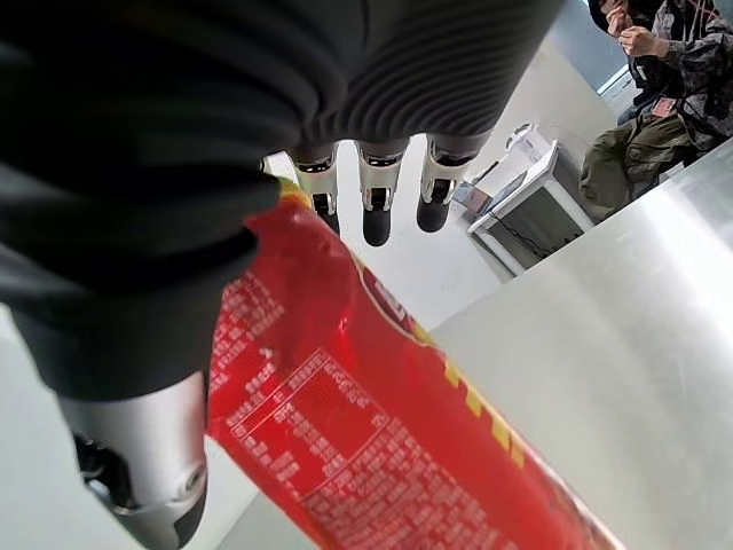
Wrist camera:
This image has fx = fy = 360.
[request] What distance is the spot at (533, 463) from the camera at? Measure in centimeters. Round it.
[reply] 9 centimeters.
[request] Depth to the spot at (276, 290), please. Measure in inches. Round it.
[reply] 4 inches.
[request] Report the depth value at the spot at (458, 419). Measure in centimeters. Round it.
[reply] 9 centimeters.
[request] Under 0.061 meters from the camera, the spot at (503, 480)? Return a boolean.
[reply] False
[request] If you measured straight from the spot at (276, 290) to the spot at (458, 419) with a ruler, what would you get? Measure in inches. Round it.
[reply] 2 inches.
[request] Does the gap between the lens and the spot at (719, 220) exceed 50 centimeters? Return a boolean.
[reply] False
